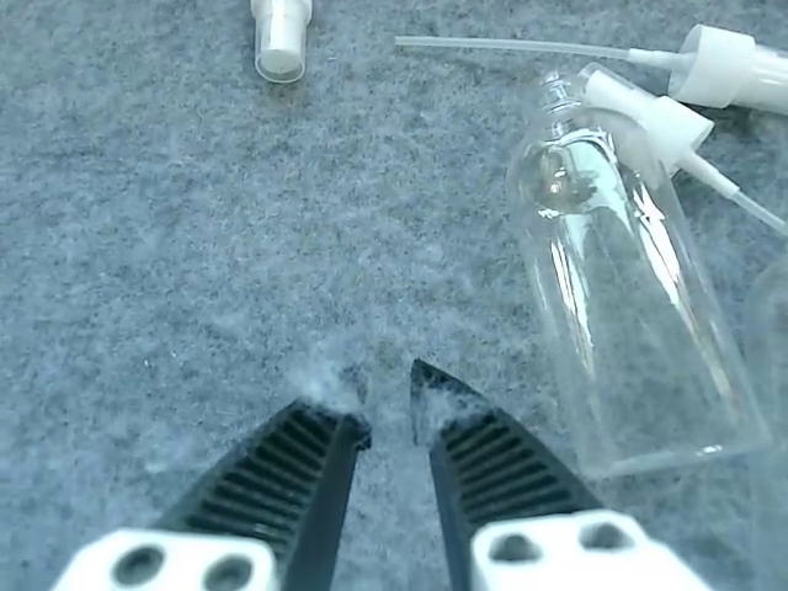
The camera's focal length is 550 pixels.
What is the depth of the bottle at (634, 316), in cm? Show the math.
Physical size ≈ 11.9 cm
Edges: (568, 81), (677, 464)
Size in pixels = √((677 − 568)² + (464 − 81)²) = 398 px
Distance = focal length × physical size ÷ size in pixels = 550 × 11.9 ÷ 398 = 16.4 cm
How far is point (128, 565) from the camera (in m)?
0.07
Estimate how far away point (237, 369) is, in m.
0.17
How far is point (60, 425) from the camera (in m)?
0.17
